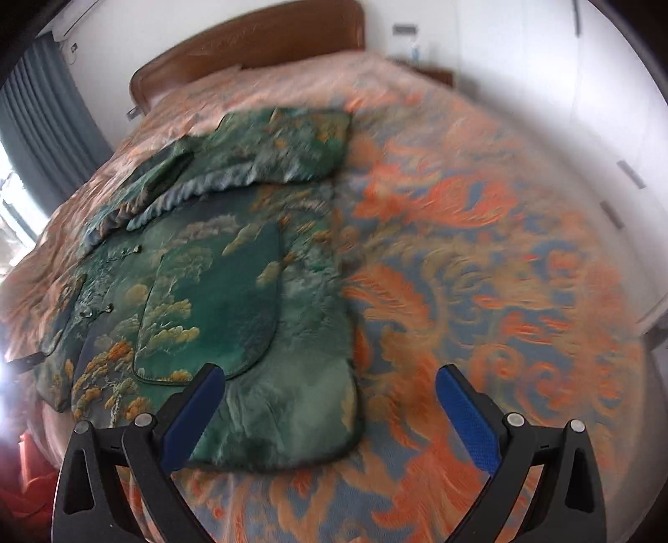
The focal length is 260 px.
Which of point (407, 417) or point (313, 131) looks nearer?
point (407, 417)

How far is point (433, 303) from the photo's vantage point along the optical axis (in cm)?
16.5

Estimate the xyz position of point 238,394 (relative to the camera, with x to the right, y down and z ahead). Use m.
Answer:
(-0.051, 0.059, 0.129)

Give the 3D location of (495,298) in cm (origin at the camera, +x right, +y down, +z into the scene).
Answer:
(11.6, 0.7, 15.2)

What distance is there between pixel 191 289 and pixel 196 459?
127 mm

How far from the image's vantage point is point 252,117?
0.403m

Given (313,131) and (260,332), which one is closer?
(260,332)

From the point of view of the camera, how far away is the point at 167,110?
1108mm

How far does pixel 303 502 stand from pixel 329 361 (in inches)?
3.24

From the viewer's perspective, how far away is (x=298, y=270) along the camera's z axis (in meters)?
0.178

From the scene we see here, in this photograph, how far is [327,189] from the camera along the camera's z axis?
0.820 feet

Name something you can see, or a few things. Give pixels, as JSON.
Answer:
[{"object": "grey curtain", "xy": [41, 125]}, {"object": "wooden headboard", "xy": [250, 46]}]

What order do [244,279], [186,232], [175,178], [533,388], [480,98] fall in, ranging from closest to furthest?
[533,388] → [244,279] → [186,232] → [175,178] → [480,98]

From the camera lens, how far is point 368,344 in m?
0.154

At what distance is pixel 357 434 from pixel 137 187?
0.463 meters

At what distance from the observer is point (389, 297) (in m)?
0.176

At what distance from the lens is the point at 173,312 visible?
6.88 inches

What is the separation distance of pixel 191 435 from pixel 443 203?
244 millimetres
